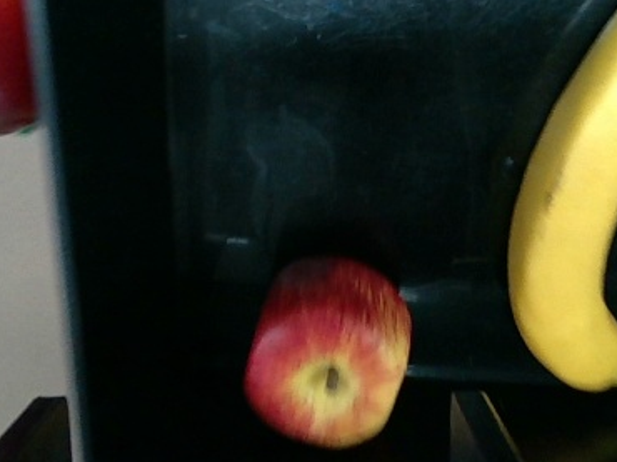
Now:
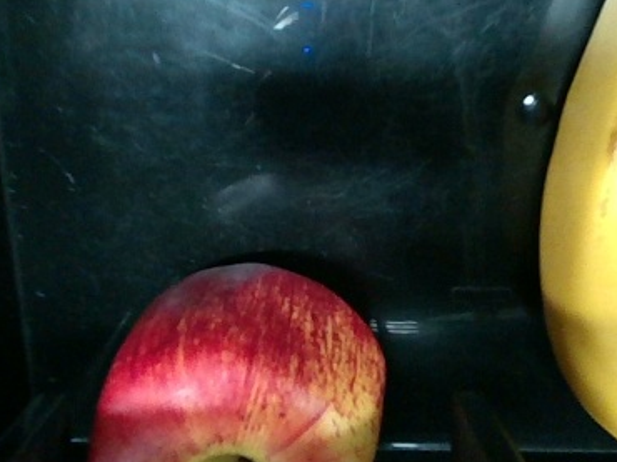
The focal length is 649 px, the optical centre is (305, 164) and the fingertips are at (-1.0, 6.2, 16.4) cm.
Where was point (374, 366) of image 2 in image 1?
[405, 320]
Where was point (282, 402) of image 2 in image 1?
[358, 338]
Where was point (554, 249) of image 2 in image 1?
[514, 254]
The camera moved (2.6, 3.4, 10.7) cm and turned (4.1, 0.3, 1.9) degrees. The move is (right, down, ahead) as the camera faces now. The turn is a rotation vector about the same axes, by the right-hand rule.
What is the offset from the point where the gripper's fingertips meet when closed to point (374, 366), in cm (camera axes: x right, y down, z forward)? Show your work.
Same point in image 1: (405, 320)
Lens distortion: small
Corrected for the turn = (405, 320) rotated by (-4.1, -0.3, -1.9) degrees = (409, 366)
Disparity in x = 409 − 374 = 35 px
Pixels from centre = 409 − 305 = 104 px
Depth = (focal length × move right − pixels from centre × move ahead) ÷ disparity = (649 × 2.6 − 104 × 10.7) ÷ 35 = (1687.4 − 1112.8) ÷ 35 = 574.6 ÷ 35 = 16.4 cm
Right of the camera = (x − centre x) × depth ÷ focal length = (374 − 305) × 16.4 ÷ 649 = 1.7 cm
Down from the camera = (y − centre y) × depth ÷ focal length = (366 − 164) × 16.4 ÷ 649 = 5.1 cm
From the fingertips = (right, down, depth) − fingertips = (1.7, 5.1, 16.4) − (-1.0, 6.2, 16.4) = (2.7, -1.1, 0.0) cm
Is that point where the fingertips would close? maybe
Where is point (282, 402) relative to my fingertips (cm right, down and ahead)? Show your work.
Same point in image 1: (358, 338)
Lens distortion: small
Corrected for the turn = (358, 338) rotated by (-4.1, -0.3, -1.9) degrees = (362, 387)
Disparity in x = 362 − 282 = 80 px
Pixels from centre = 362 − 305 = 57 px
Depth = (focal length × move right − pixels from centre × move ahead) ÷ disparity = (649 × 2.6 − 57 × 10.7) ÷ 80 = (1687.4 − 609.9) ÷ 80 = 1077.5 ÷ 80 = 13.5 cm
Right of the camera = (x − centre x) × depth ÷ focal length = (282 − 305) × 13.5 ÷ 649 = -0.5 cm
Down from the camera = (y − centre y) × depth ÷ focal length = (402 − 164) × 13.5 ÷ 649 = 5.0 cm
From the fingertips = (right, down, depth) − fingertips = (-0.5, 5.0, 13.5) − (-1.0, 6.2, 16.4) = (0.5, -1.2, -2.9) cm
Is that point where the fingertips would close? maybe
